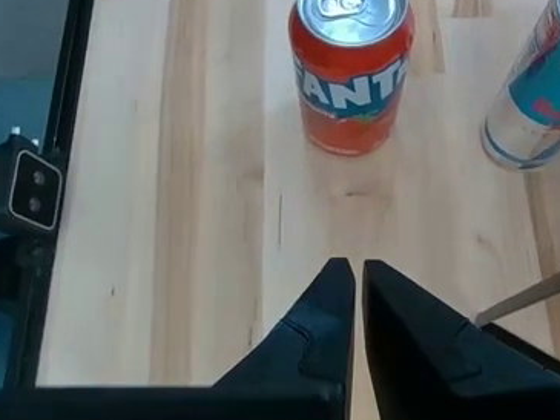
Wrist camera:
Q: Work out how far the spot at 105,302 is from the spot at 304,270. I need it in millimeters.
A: Around 131 mm.
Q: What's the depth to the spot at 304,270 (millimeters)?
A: The depth is 325 mm.
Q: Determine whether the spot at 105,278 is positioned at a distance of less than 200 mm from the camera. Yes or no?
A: No
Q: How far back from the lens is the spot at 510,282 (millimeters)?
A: Estimated at 307 mm.
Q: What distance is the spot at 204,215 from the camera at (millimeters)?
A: The depth is 345 mm.
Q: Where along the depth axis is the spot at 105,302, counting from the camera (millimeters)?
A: Approximately 334 mm.
